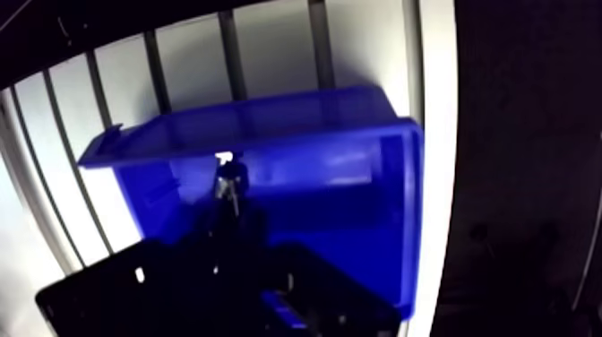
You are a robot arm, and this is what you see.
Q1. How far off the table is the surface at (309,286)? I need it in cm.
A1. 10.8

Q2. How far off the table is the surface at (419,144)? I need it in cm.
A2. 7.7

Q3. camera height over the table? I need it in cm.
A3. 18.8

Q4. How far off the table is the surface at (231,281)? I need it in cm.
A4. 11.4

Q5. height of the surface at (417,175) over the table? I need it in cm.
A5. 7.5

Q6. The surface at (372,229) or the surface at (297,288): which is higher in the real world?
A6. surface at (297,288)

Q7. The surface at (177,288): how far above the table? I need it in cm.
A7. 12.2

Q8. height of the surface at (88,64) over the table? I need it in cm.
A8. 0.0

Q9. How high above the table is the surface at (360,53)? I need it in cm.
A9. 0.0

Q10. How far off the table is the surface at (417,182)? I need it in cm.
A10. 7.5

